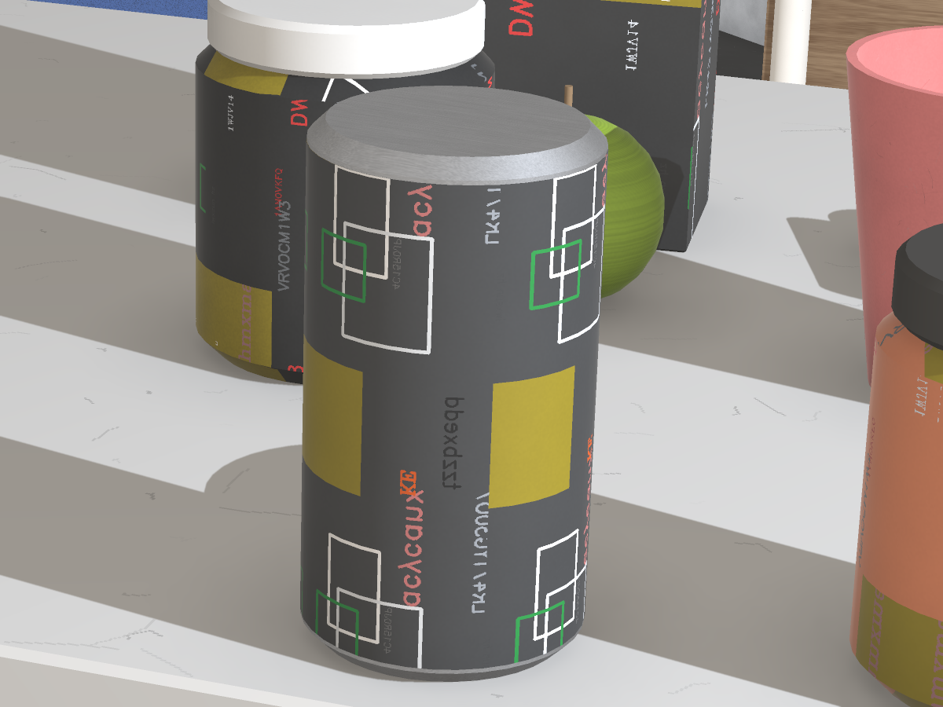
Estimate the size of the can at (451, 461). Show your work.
True span ≈ 13.4 cm
Opposite edges: (449, 681), (457, 86)
Span in pixels = sqrt((457 - 449)^2 + (681 - 86)^2) = 595 px
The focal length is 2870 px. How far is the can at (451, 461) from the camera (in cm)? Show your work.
Depth = focal length * true span / span in pixels = 2870 * 13.4 / 595 = 64.6 cm
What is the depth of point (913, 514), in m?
0.616
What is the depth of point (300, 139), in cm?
78.3
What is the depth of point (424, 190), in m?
0.598
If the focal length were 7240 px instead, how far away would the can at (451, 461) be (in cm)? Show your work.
Depth = focal length * true span / span in pixels = 7240 * 13.4 / 595 = 163.1 cm
